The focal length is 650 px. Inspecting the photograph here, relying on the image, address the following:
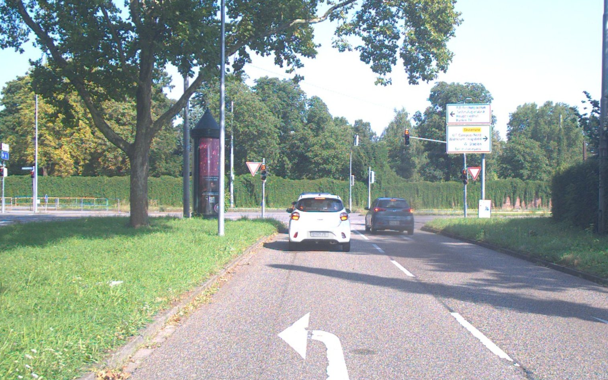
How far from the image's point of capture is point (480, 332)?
718cm

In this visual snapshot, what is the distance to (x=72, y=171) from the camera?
6702 centimetres

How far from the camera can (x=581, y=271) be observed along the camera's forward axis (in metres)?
12.8

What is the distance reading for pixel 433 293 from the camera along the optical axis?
1009 centimetres

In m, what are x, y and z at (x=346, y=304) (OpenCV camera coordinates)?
(0.59, 1.54, 9.08)

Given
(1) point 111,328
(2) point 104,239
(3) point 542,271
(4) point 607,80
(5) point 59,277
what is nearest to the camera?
(1) point 111,328

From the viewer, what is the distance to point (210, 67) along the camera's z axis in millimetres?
22752

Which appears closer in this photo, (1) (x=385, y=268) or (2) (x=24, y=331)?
(2) (x=24, y=331)

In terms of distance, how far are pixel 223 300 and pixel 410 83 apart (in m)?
17.1

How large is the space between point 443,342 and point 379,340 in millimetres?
673

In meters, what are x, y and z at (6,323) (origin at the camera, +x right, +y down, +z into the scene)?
(-2.79, 1.20, 6.21)

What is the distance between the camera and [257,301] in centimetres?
927

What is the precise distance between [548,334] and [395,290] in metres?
3.44

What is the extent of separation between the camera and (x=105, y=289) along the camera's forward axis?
809cm

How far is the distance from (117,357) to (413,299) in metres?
4.96

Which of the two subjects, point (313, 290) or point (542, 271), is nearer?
point (313, 290)

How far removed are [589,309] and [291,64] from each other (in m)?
19.7

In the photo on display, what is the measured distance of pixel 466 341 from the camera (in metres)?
6.69

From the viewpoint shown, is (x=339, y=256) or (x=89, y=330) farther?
(x=339, y=256)

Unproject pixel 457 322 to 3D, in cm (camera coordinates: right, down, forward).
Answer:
(187, 155, 779)

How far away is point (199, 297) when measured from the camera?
360 inches

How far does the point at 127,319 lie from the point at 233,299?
2.75 m

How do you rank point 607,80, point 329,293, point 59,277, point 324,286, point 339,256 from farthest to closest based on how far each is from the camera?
point 607,80 → point 339,256 → point 324,286 → point 329,293 → point 59,277
